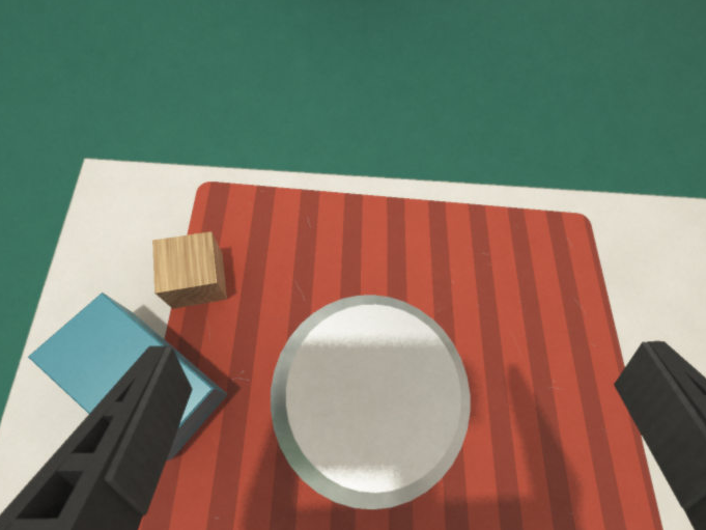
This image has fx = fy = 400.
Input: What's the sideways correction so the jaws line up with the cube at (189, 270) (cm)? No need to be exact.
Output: Left 10 centimetres
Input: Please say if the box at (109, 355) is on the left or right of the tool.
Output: Left
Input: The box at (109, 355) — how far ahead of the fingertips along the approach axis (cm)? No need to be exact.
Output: Around 6 centimetres
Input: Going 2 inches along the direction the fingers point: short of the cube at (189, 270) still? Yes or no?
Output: Yes
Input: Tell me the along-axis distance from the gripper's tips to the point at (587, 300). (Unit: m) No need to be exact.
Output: Around 0.13 metres
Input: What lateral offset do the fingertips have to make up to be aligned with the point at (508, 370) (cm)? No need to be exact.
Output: Right 8 centimetres
